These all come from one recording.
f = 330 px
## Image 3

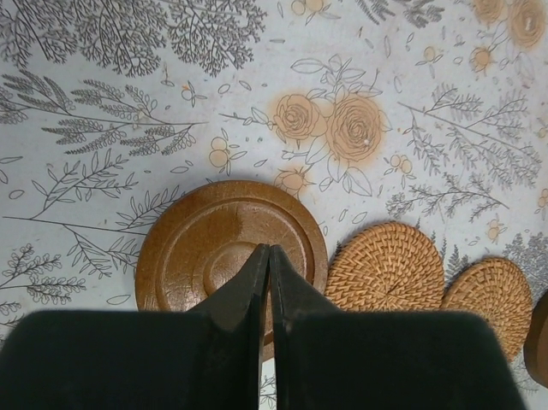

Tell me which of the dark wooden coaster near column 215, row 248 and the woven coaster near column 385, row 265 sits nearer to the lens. The dark wooden coaster
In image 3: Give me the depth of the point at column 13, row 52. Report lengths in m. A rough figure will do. 0.15 m
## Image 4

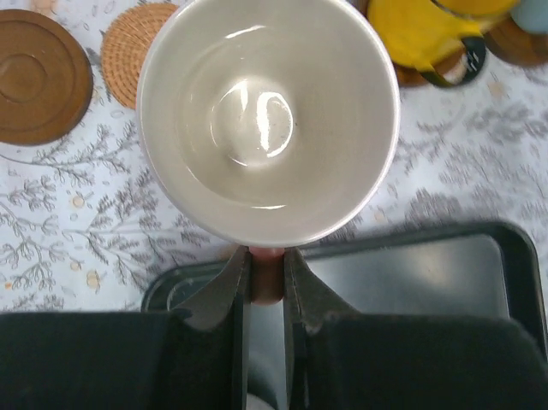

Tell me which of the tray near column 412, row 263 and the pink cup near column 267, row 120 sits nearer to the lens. The pink cup
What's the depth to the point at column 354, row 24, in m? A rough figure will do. 0.10 m
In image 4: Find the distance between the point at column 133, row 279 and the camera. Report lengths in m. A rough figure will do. 0.28 m
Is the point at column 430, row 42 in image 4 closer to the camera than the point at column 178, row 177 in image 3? No
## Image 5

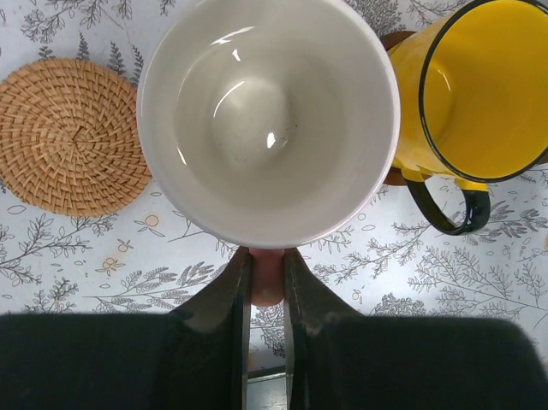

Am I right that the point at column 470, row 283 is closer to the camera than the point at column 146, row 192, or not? No
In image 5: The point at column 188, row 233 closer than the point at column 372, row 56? No
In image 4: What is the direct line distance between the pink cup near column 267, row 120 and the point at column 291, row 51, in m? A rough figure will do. 0.03 m
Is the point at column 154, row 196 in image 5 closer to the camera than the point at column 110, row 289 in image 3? No
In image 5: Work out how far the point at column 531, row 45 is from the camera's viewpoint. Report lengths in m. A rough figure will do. 0.17 m
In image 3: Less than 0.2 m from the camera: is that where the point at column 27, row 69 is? Yes
